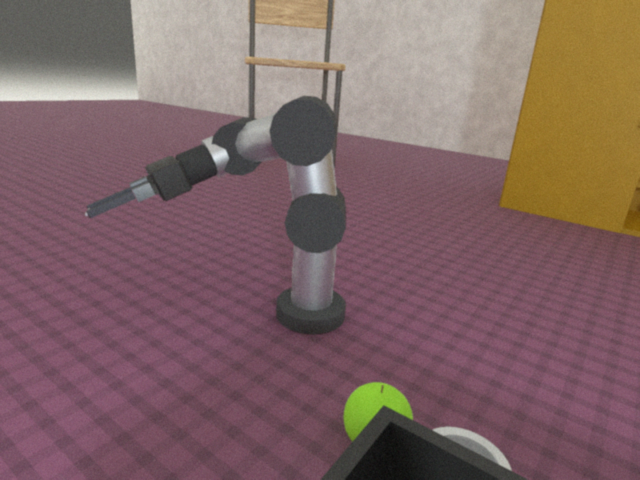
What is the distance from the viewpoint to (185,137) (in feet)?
8.588

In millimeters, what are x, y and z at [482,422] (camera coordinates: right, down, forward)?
(219, 248, 593)

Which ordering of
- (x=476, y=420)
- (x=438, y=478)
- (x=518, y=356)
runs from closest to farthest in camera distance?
1. (x=438, y=478)
2. (x=476, y=420)
3. (x=518, y=356)

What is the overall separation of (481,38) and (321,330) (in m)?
2.419

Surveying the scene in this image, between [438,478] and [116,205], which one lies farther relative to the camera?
[116,205]

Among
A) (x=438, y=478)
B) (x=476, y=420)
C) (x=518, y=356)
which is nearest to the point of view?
(x=438, y=478)

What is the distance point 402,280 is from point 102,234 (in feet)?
2.495

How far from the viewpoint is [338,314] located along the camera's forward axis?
0.770 m

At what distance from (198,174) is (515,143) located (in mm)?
1188

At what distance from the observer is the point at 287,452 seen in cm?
52.6

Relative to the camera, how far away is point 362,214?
143.3cm

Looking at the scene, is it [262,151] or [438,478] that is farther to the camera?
[262,151]

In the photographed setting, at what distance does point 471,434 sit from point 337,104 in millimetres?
1680

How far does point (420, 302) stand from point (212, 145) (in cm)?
51.3

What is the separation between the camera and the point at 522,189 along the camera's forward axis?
61.47 inches

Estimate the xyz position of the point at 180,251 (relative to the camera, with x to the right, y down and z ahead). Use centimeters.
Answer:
(-33.6, 2.8, 105.4)

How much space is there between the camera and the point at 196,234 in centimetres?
116.3

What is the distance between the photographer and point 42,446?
0.510 metres

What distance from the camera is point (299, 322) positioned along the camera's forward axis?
75.2 cm

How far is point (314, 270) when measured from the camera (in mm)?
743

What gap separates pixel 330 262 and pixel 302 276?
2.11 inches

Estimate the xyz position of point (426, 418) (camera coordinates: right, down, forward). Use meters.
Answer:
(0.145, 0.242, 0.595)
